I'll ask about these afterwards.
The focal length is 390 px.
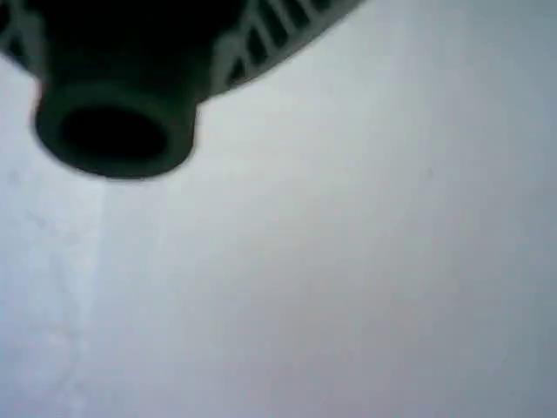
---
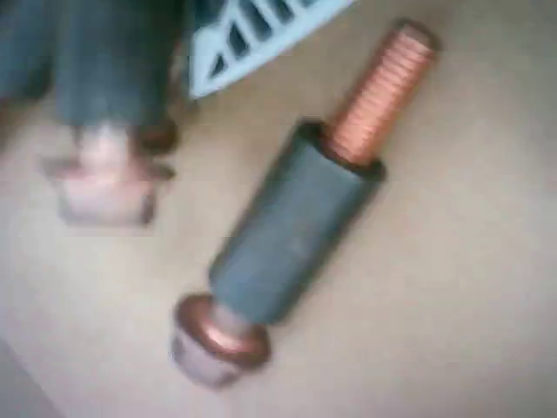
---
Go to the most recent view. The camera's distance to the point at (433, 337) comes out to 4.5 in.
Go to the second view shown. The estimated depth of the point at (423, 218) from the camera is 4.4 in.
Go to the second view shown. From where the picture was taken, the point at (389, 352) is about 4.7 in away.
